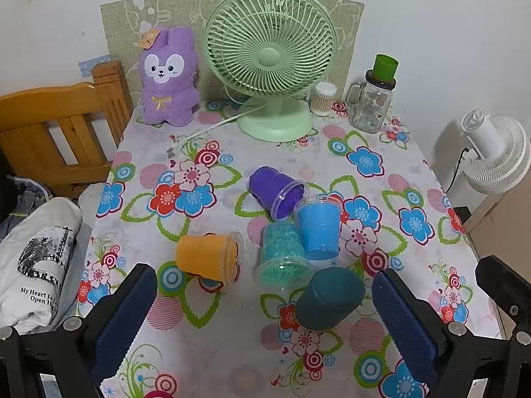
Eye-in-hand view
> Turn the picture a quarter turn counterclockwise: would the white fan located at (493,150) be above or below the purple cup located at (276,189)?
above
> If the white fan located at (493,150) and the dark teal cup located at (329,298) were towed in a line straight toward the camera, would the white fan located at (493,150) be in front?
no
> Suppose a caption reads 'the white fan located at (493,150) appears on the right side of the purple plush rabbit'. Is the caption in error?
no
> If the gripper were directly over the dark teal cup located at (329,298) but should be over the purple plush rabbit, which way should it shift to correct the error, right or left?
left
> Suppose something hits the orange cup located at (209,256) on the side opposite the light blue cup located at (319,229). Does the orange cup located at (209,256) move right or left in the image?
right
